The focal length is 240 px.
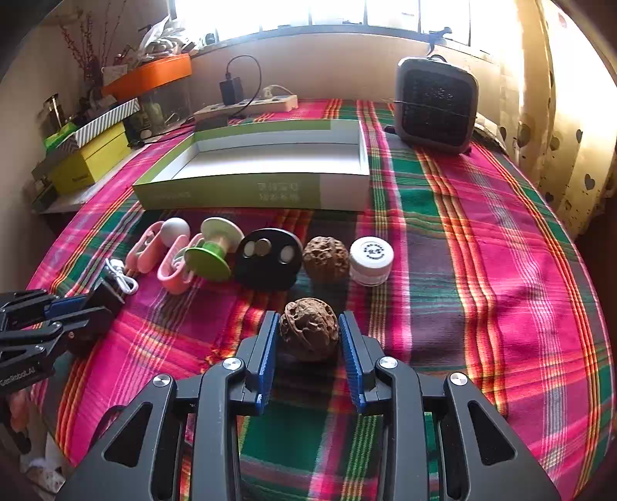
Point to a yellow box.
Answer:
[91, 164]

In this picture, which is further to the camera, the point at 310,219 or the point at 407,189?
the point at 407,189

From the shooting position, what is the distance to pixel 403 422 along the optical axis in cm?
5.1

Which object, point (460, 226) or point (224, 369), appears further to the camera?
point (460, 226)

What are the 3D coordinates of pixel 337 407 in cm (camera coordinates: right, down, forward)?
(1.5, 7.3, 9.9)

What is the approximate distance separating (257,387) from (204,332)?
7.3 centimetres

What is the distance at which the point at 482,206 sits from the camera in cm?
19.2

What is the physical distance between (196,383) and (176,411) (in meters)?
0.014

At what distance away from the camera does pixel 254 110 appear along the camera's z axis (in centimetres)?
43.8

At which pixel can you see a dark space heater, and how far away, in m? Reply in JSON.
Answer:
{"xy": [436, 104], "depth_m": 0.226}

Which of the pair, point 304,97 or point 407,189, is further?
point 304,97

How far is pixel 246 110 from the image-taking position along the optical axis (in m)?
0.442

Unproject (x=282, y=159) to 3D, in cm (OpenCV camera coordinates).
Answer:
(-2.8, -11.7, 26.2)

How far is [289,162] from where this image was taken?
25.5 centimetres

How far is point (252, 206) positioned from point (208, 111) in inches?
17.35

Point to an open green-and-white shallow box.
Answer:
[262,170]

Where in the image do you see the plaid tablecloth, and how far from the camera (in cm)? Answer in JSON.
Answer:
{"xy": [482, 270], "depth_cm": 14.3}

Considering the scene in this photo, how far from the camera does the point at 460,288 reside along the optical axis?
0.136 metres

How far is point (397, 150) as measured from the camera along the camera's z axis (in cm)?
27.2

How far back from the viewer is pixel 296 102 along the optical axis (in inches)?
17.96

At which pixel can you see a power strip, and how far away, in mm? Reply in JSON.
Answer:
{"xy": [251, 106], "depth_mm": 434}

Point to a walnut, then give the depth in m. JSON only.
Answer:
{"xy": [309, 332], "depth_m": 0.101}

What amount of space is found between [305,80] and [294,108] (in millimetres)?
159
